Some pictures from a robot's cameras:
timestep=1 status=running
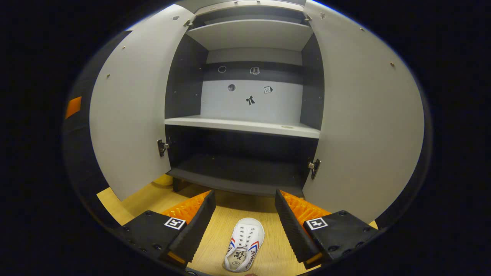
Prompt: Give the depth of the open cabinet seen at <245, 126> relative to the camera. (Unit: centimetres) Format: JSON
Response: {"estimate_cm": 29}

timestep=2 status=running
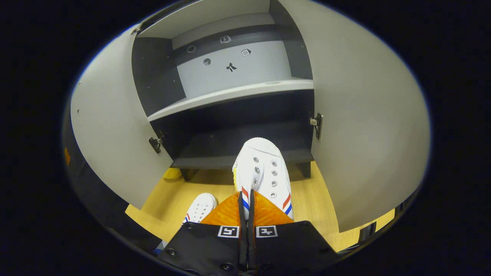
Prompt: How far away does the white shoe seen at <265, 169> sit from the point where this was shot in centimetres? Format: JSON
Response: {"estimate_cm": 16}

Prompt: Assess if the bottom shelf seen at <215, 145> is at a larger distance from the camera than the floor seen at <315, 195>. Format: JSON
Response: {"estimate": true}

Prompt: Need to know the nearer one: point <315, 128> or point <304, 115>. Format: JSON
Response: {"estimate": "point <315, 128>"}

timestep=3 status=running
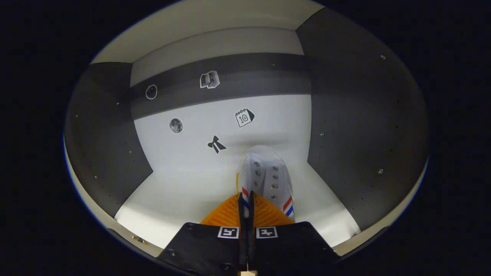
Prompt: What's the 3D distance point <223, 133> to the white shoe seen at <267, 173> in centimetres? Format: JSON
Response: {"estimate_cm": 15}

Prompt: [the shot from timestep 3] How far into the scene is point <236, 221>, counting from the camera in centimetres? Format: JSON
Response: {"estimate_cm": 8}

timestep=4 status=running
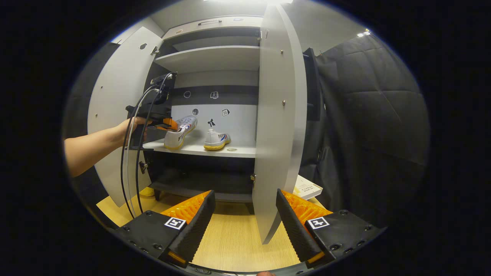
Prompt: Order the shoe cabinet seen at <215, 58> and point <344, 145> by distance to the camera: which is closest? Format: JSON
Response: {"estimate": "shoe cabinet seen at <215, 58>"}

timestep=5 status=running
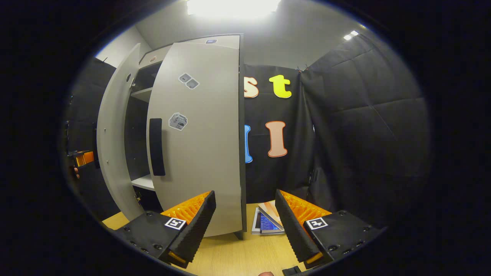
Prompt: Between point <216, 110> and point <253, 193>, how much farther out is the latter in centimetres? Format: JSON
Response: {"estimate_cm": 63}

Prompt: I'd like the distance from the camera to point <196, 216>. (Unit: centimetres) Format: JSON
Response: {"estimate_cm": 8}

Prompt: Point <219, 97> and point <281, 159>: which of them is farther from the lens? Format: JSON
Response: {"estimate": "point <281, 159>"}

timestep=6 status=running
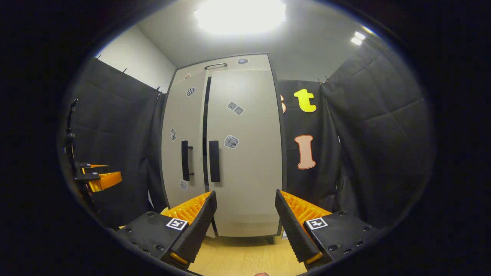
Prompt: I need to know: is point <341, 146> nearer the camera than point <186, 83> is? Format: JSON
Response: {"estimate": false}

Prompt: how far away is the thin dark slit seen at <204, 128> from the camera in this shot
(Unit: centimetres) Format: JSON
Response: {"estimate_cm": 43}

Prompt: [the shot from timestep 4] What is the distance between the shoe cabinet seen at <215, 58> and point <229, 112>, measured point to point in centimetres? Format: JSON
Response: {"estimate_cm": 33}

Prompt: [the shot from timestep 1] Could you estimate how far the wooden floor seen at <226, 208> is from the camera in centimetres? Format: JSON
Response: {"estimate_cm": 35}

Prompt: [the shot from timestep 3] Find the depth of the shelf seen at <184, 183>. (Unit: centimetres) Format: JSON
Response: {"estimate_cm": 26}

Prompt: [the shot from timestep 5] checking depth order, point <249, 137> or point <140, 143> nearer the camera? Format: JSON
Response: {"estimate": "point <140, 143>"}

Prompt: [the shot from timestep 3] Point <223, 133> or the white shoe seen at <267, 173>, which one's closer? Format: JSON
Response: {"estimate": "white shoe seen at <267, 173>"}

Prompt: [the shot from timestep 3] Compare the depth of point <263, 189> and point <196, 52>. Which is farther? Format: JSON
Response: {"estimate": "point <196, 52>"}

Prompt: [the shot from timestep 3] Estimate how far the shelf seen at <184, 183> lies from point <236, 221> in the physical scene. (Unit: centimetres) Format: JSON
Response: {"estimate_cm": 24}

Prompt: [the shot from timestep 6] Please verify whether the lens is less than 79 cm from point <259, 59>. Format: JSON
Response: {"estimate": true}

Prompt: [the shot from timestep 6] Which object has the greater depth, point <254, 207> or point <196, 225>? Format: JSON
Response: {"estimate": "point <254, 207>"}

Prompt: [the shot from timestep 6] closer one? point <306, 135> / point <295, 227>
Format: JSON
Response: {"estimate": "point <295, 227>"}

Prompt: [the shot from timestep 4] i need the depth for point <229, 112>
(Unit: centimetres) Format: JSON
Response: {"estimate_cm": 62}

